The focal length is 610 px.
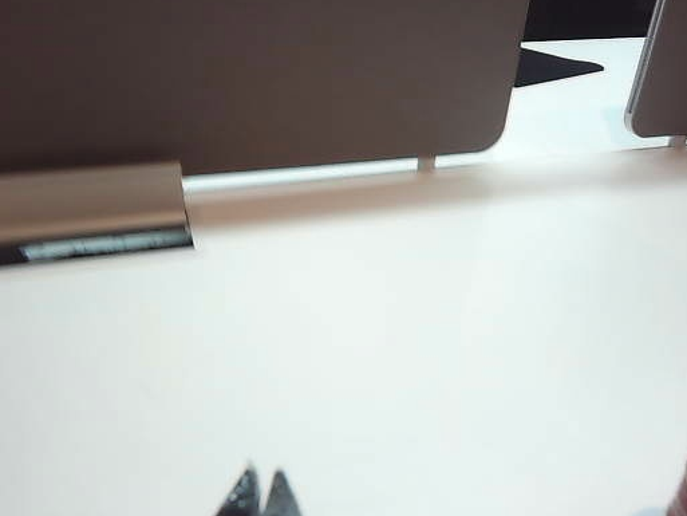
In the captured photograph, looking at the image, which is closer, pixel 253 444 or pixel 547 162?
pixel 253 444

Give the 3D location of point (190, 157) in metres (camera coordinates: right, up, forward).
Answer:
(-0.173, 0.114, 0.682)

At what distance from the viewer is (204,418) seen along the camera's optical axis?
403mm

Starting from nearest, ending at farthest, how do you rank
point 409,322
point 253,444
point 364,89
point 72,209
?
point 253,444, point 409,322, point 72,209, point 364,89

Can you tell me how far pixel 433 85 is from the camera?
727 mm

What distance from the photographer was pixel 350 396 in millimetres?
430

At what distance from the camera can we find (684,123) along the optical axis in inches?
34.80

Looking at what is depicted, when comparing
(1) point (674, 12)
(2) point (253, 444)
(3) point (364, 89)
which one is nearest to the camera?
(2) point (253, 444)

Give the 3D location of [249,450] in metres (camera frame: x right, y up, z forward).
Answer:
(-0.059, -0.121, 0.382)

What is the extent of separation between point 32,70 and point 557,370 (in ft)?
1.78

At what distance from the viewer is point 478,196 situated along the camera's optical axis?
73.6 cm

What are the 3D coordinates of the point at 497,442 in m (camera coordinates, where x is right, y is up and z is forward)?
(0.099, -0.119, 0.398)

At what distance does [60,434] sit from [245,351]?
13.9 cm

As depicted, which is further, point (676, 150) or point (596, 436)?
point (676, 150)

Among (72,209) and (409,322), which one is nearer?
(409,322)

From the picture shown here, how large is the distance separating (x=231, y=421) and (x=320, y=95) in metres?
0.41

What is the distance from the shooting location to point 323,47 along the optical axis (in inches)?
25.92

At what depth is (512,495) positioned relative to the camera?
1.193ft

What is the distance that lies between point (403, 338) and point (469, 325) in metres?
0.06

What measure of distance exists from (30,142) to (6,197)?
0.201 ft

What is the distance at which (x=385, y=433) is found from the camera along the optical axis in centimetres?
40.1

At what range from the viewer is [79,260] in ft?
1.88

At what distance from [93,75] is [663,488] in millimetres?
590
